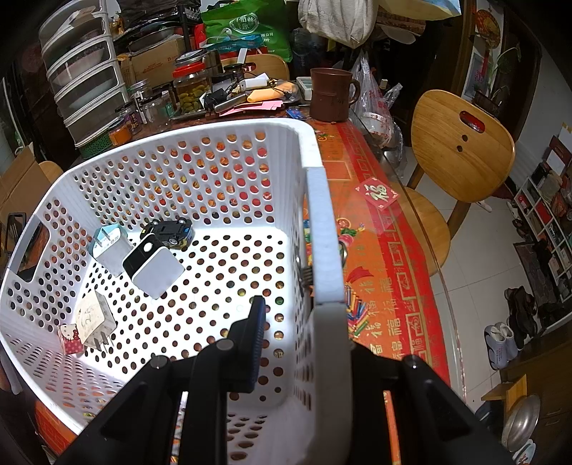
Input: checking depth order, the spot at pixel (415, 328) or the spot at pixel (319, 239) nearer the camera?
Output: the spot at pixel (319, 239)
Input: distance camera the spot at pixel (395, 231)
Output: The depth is 24 cm.
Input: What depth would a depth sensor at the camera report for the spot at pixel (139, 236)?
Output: That's 24 cm.
